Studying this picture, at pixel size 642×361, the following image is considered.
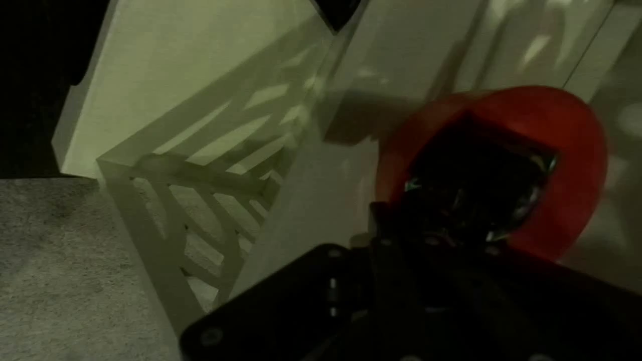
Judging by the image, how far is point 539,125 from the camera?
0.608 feet

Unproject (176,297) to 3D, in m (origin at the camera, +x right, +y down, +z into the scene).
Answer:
(-0.104, 0.081, 0.260)

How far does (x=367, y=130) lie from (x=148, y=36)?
0.31 m

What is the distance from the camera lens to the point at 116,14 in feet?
1.17

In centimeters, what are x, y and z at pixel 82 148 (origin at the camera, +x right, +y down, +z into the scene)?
(-26.0, -3.7, 39.6)

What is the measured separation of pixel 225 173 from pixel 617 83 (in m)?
0.44

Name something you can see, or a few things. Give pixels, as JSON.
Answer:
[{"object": "bowl", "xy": [574, 165]}]

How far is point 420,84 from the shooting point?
0.637ft

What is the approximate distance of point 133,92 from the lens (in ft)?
1.30

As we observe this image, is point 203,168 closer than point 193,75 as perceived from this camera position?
No

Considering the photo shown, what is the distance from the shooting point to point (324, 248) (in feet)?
0.40

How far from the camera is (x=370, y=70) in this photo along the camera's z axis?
0.553 ft

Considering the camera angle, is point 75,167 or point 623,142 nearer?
point 623,142

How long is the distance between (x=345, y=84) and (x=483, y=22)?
9.5 cm

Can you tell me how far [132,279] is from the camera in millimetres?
1125

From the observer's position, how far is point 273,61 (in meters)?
0.48

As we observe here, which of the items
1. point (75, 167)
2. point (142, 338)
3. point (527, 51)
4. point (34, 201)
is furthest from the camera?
point (142, 338)

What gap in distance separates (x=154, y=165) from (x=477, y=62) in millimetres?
383
